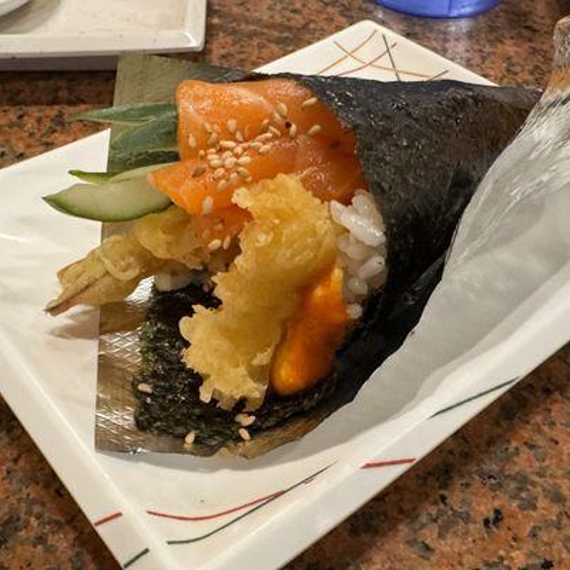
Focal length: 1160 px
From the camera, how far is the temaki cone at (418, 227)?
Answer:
It's 27 cm away.
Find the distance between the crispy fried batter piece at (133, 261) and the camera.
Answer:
The depth is 29 cm.
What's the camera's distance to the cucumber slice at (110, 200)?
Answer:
Maybe 28 cm.
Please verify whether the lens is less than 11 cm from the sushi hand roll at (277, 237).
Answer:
No.
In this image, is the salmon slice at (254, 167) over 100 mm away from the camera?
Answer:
Yes.
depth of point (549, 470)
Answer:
Point (549, 470) sits about 28 cm away.
